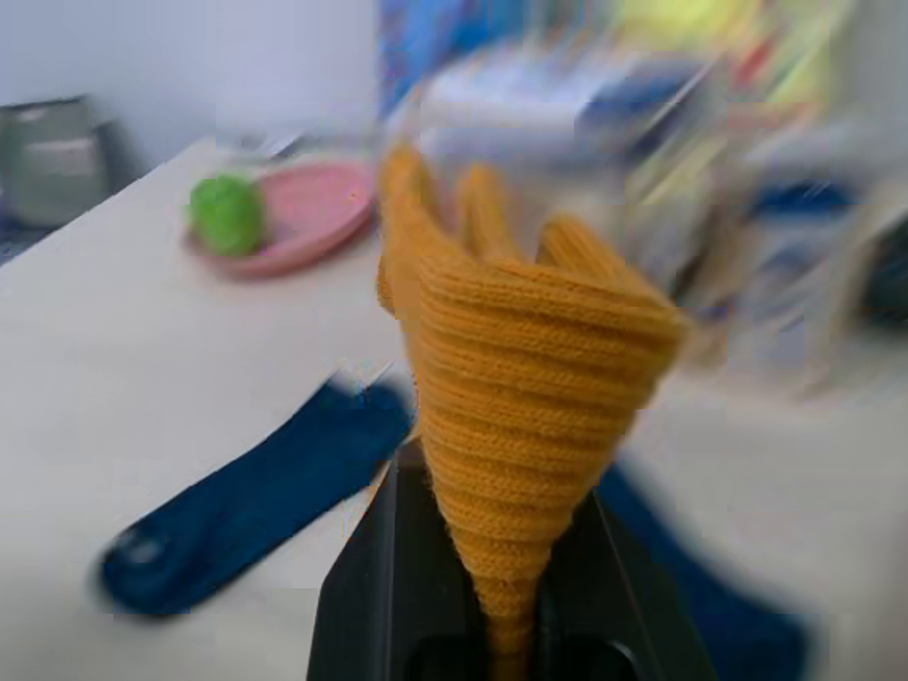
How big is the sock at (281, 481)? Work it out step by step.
Actual size ≈ 19.4 cm
Edges: (117, 602), (398, 396)
Size in pixels = √((398 − 117)² + (602 − 396)²) = 348 px
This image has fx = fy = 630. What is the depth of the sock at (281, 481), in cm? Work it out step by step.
Distance from the camera = focal length × actual size / size in pixels = 630 × 19.4 / 348 = 35.1 cm
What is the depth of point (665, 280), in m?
0.35
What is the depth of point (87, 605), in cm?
33.3
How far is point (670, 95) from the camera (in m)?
0.28
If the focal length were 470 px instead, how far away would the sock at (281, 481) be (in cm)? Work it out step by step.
Distance from the camera = focal length × actual size / size in pixels = 470 × 19.4 / 348 = 26.2 cm
